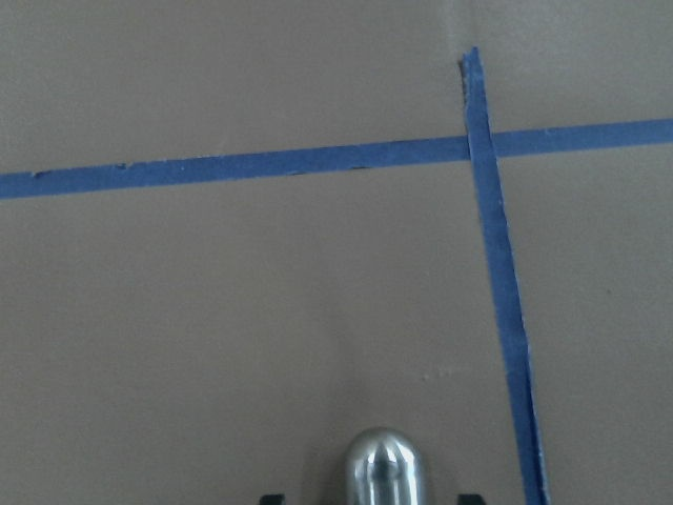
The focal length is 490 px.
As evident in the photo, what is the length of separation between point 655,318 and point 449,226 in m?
0.081

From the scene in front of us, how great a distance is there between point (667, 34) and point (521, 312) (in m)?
0.132

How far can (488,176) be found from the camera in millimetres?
186

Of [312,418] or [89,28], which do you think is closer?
[312,418]

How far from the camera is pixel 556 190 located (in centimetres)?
18.5

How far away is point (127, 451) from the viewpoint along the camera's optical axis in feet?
0.547

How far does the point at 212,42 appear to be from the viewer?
0.193m

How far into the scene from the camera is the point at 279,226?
0.181 m

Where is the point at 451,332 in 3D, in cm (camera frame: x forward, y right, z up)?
(17.5, 4.1, -2.8)

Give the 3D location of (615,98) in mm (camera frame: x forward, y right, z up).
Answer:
(192, 110, 62)

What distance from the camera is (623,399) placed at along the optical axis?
0.564ft

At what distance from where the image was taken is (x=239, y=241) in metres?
0.180

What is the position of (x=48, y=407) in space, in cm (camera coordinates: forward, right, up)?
(16.9, -10.0, -5.3)

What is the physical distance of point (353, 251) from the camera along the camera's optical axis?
18.0cm

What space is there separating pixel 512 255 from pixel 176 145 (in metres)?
0.133

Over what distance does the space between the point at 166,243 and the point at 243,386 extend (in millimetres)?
59

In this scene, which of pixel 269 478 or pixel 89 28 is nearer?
pixel 269 478

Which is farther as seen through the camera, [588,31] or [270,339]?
[588,31]

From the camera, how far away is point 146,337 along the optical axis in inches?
6.83

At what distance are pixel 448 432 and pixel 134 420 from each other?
0.109m

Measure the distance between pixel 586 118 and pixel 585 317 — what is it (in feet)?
0.254
